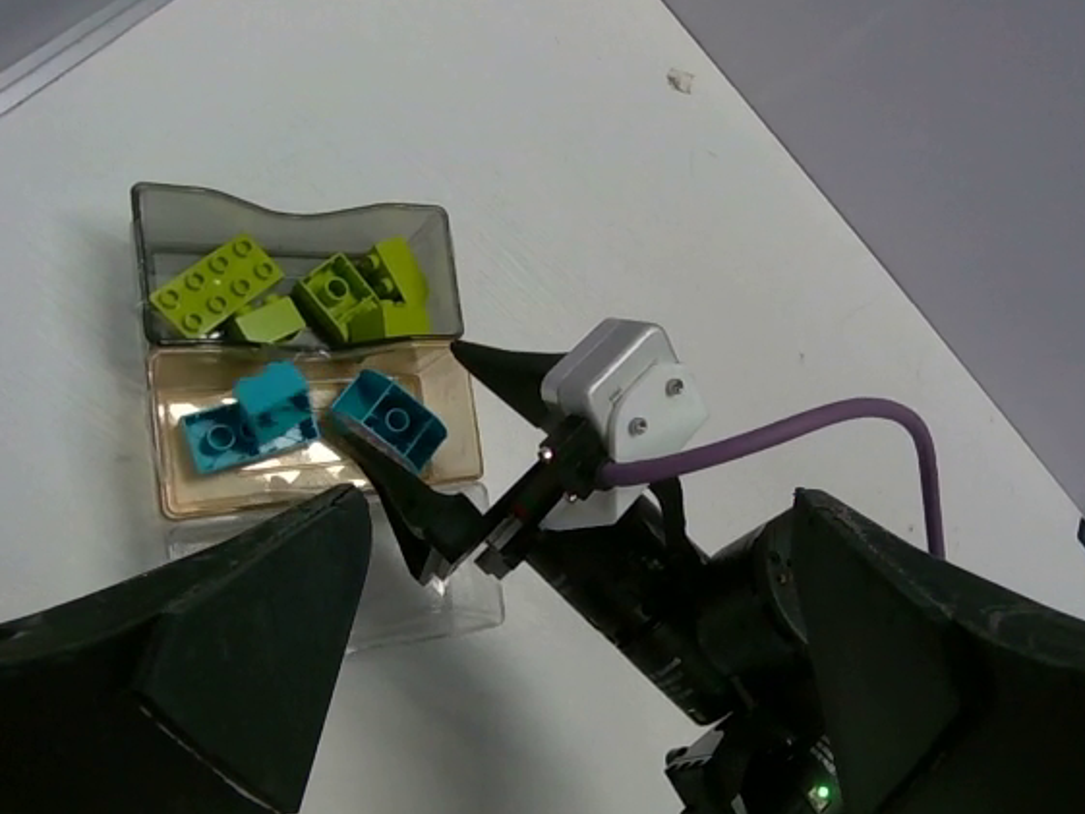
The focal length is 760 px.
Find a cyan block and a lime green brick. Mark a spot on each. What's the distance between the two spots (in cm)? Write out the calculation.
Cyan block: at (376, 401), depth ≈ 42.4 cm
Lime green brick: at (238, 271), depth ≈ 41.5 cm
Offset in the image plane ≈ 10.3 cm
Depth offset = 42.4 − 41.5 = 0.9 cm
Distance = √(offset in the image plane² + depth offset²) = √(10.3² + 0.9²) = 10.3 cm
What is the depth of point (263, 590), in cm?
10.4
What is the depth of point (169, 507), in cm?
39.0
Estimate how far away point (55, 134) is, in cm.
39.8
